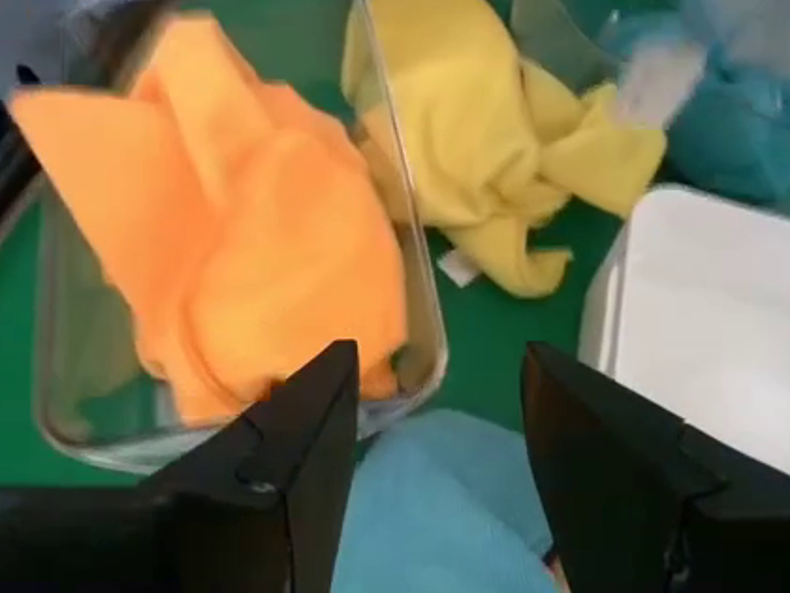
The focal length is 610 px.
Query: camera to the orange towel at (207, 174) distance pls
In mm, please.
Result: 241 millimeters
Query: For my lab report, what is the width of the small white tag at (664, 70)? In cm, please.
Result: 3.8 centimeters
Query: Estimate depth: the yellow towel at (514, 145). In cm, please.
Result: 32.3 centimeters
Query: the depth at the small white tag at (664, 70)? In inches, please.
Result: 13.2 inches
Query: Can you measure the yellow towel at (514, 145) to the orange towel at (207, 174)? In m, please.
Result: 0.165 meters
